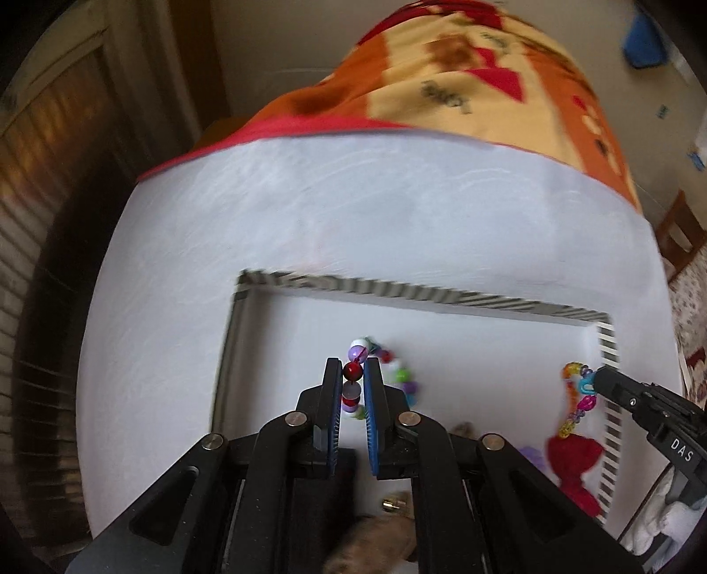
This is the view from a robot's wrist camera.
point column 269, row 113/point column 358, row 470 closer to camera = Point column 358, row 470.
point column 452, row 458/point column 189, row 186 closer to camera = Point column 452, row 458.
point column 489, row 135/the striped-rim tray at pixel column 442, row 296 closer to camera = The striped-rim tray at pixel column 442, row 296.
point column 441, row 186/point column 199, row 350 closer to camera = Point column 199, row 350.
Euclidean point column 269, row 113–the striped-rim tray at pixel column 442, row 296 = 211 mm.
